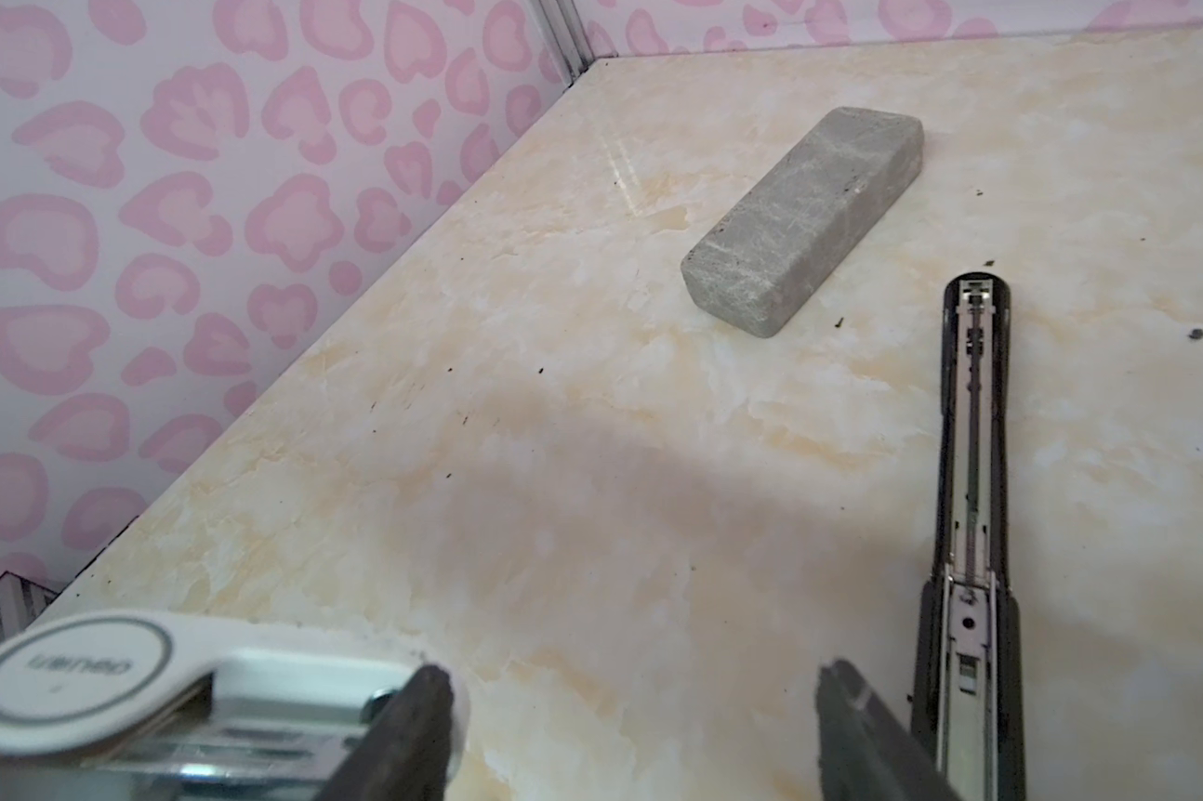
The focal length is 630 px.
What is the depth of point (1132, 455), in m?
0.248
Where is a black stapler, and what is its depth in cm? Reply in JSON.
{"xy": [972, 459], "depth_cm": 24.5}
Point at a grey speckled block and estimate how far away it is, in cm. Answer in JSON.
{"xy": [802, 222], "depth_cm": 35.6}
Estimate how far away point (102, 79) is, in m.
0.488
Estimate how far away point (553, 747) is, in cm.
26.2
